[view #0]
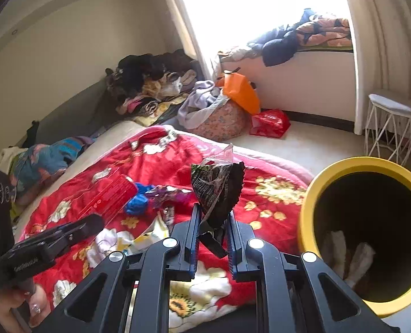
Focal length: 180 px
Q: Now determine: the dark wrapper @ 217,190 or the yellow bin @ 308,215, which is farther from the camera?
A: The yellow bin.
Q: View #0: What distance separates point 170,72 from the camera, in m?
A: 1.611 m.
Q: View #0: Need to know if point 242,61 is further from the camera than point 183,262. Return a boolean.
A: True
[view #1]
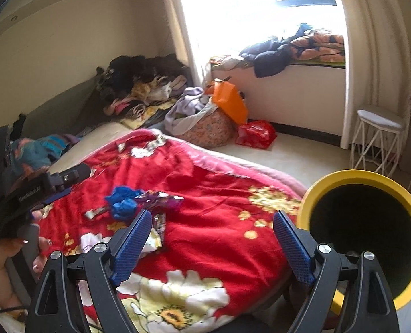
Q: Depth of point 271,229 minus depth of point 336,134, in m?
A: -0.892 m.
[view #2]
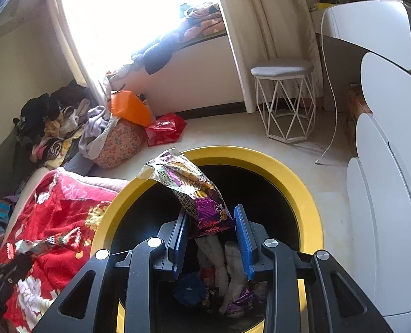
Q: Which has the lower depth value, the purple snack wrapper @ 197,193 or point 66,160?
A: The purple snack wrapper @ 197,193.
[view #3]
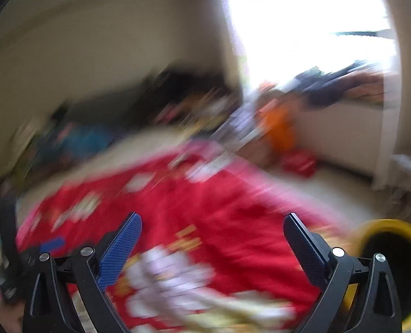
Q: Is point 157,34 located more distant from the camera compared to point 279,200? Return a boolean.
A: True
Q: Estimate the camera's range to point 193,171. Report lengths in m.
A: 0.592 m.
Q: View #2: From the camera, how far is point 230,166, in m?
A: 0.242 m.
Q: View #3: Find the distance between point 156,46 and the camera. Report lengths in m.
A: 2.038 m.
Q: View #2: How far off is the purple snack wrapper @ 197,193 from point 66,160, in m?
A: 1.849 m.
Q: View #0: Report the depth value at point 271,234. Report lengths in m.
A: 0.221 m.
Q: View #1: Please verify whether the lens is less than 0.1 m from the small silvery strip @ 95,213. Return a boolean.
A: False
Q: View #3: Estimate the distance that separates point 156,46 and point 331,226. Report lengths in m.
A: 2.750 m.
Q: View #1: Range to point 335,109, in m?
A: 1.025 m.
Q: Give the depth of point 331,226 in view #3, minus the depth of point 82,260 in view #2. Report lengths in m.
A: 0.084 m.
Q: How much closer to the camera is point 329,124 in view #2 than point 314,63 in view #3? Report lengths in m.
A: 0.342 m.
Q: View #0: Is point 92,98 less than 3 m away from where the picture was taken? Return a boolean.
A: True
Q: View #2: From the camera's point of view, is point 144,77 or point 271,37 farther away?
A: Point 144,77.
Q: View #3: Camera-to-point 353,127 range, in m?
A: 1.018 m.
